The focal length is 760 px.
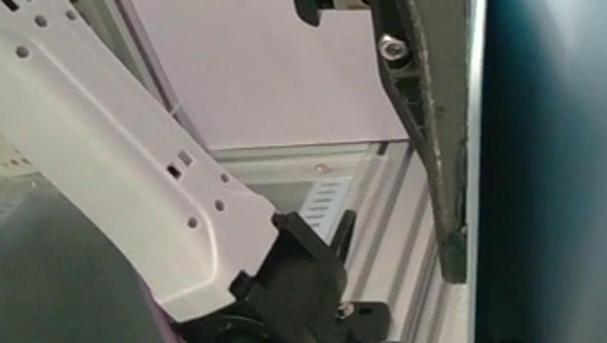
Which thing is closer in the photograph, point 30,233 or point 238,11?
point 238,11

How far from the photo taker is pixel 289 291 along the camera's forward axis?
412mm

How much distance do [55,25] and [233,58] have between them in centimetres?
38.4

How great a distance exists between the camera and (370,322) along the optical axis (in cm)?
55.1

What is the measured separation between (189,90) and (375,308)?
1.095 feet

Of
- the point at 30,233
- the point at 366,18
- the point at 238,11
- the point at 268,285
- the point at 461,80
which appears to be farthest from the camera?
the point at 30,233

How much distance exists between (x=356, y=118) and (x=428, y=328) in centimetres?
25.7

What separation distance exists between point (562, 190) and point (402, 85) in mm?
69

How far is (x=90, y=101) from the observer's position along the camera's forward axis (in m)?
0.368

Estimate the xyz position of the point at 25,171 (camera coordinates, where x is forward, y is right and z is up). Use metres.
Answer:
(0.910, -0.301, 0.003)

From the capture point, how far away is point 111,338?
0.642 metres

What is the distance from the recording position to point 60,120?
1.192 feet

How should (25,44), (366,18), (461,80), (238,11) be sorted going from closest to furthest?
(461,80)
(25,44)
(366,18)
(238,11)

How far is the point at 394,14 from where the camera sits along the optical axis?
156 millimetres

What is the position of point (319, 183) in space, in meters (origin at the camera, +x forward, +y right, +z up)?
(0.722, 0.018, -0.011)

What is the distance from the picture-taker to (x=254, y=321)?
15.66 inches

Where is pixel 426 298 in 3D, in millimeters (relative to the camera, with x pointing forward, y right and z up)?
(564, 93, -94)

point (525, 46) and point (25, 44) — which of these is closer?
point (525, 46)

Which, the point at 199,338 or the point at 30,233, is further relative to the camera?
the point at 30,233

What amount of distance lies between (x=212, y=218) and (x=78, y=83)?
89mm

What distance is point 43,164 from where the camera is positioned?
1.248 feet

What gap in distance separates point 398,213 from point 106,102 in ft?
1.099

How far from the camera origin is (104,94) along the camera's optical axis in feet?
1.219
